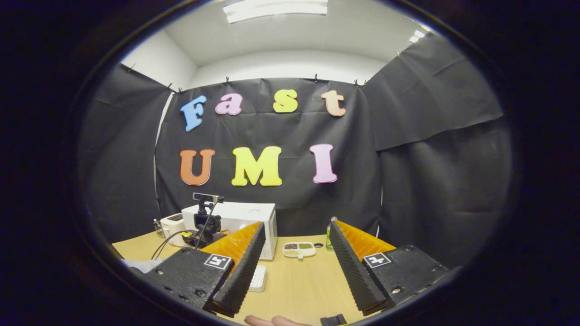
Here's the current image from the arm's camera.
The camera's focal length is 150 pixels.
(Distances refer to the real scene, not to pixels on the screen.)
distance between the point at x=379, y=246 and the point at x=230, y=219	570 millimeters.
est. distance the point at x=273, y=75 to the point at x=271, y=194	1142 millimeters.
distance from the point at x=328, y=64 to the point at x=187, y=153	1603 millimeters.
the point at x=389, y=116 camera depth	772 millimeters.
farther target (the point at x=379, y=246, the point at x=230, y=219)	The point at x=230, y=219.
